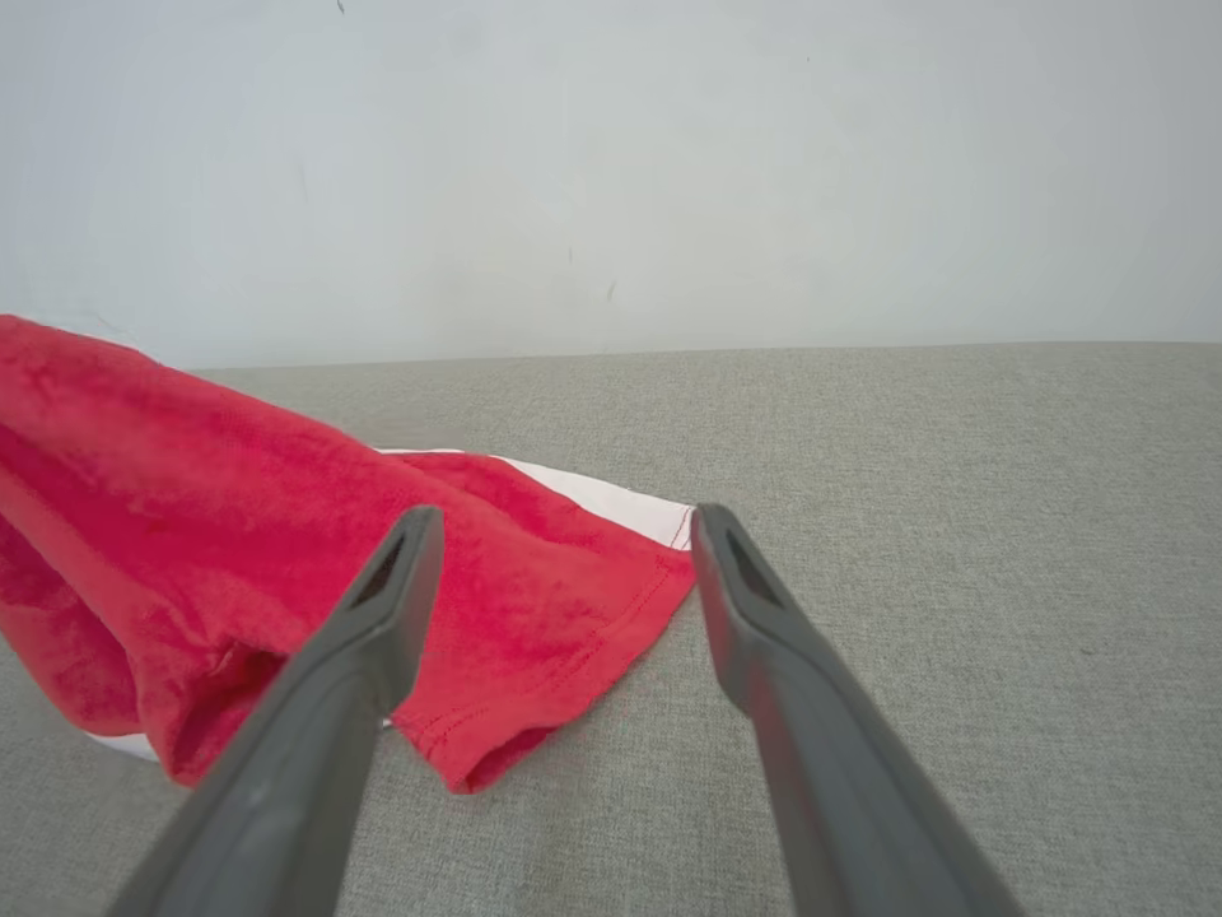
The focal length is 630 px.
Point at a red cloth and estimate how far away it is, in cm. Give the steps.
Position in the image: (159, 517)
Endpoints: (183, 782), (293, 413)
Size in pixels = sqrt((293 - 183)^2 + (782 - 413)^2) = 385 px
Physical size: about 12.9 cm
Distance from the camera = focal length * physical size / size in pixels = 630 * 12.9 / 385 = 21.1 cm
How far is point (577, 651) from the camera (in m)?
0.222
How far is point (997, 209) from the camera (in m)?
0.465
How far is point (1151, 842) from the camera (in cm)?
16.1
